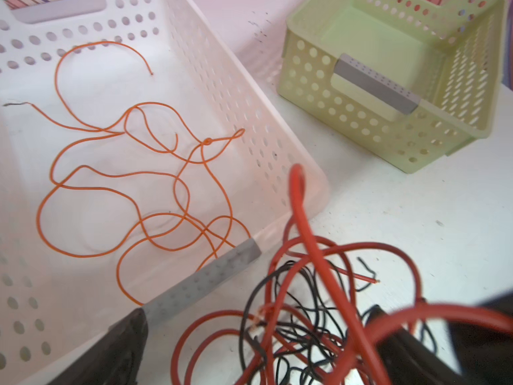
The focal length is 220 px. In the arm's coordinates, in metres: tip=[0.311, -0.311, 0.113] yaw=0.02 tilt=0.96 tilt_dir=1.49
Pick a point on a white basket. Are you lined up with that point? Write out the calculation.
White basket: pixel (57, 299)
Spot straight below the gripper: (237, 323)
Gap right in the image ≈ -0.136 m
Gap up in the image ≈ 0.016 m
Image right, in the arm's axes = (cos(yaw), sin(yaw)) = (cos(0.02), sin(0.02)) = (1.000, 0.020)
Image up, in the arm's axes = (-sin(yaw), cos(yaw)) = (-0.020, 1.000)
Move = gap right * image right + gap up * image up = -0.136 * (1.000, 0.020) + 0.016 * (-0.020, 1.000) = (-0.136, 0.013) m
Goal = tip + move = (0.311, -0.311) + (-0.136, 0.013) = (0.175, -0.298) m
Distance to move = sqrt((-0.136)^2 + 0.013^2) = 0.137 m
Lined up (within 0.02 m)? 0.137 >= 0.02, so no
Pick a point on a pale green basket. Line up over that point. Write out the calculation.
Pale green basket: pixel (392, 67)
Spot straight below the gripper: (237, 323)
Gap right in the image ≈ 0.230 m
Gap up in the image ≈ 0.324 m
Image right, in the arm's axes = (cos(yaw), sin(yaw)) = (cos(0.02), sin(0.02)) = (1.000, 0.020)
Image up, in the arm's axes = (-sin(yaw), cos(yaw)) = (-0.020, 1.000)
Move = gap right * image right + gap up * image up = 0.230 * (1.000, 0.020) + 0.324 * (-0.020, 1.000) = (0.224, 0.329) m
Goal = tip + move = (0.311, -0.311) + (0.224, 0.329) = (0.535, 0.018) m
Distance to move = sqrt(0.224^2 + 0.329^2) = 0.398 m
Lined up before the move (within 0.02 m)? 0.398 >= 0.02, so no
